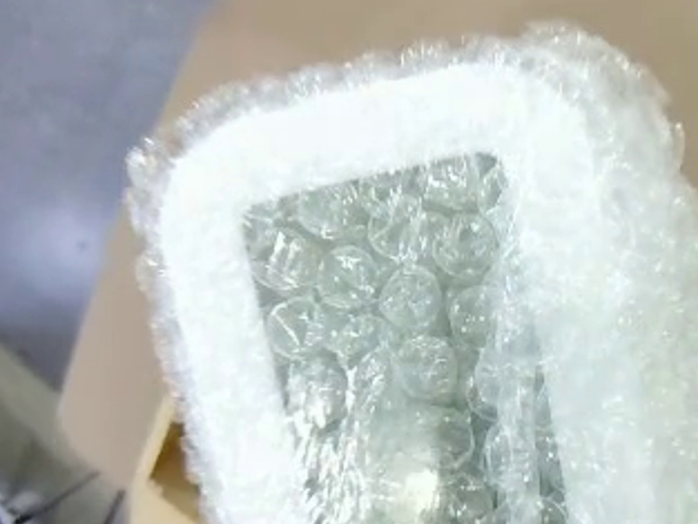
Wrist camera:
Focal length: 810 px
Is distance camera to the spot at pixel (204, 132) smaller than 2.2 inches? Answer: No.
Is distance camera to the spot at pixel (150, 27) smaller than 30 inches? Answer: No.
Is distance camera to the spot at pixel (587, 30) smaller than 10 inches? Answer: No.
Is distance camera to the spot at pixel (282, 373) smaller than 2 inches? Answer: No.
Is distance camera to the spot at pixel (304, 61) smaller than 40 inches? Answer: Yes.
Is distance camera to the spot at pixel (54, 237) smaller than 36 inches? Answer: No.
